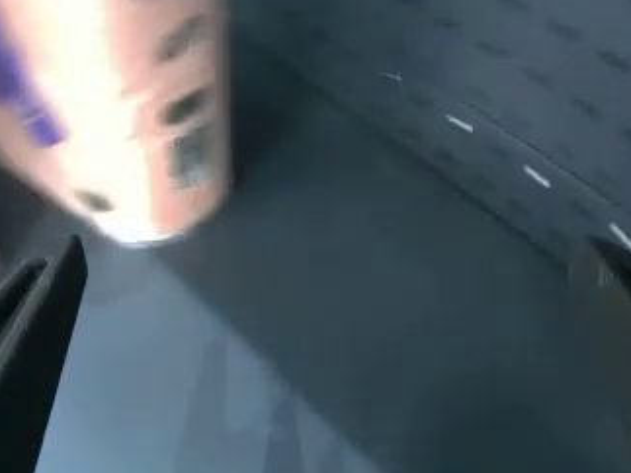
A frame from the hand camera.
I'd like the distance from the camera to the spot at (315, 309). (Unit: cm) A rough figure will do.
Relative to the camera, the spot at (315, 309) sits at a depth of 32 cm.

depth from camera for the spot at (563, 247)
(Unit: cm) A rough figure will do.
The spot at (563, 247) appears at a camera distance of 34 cm.

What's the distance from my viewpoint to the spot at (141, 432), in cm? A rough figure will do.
The spot at (141, 432) lies at roughly 27 cm from the camera.

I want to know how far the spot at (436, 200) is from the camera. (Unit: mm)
The camera is separated from the spot at (436, 200) by 364 mm.

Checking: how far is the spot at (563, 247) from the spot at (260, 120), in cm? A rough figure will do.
Going straight from the spot at (563, 247) to the spot at (260, 120) covers 18 cm.

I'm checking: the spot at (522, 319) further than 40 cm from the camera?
no

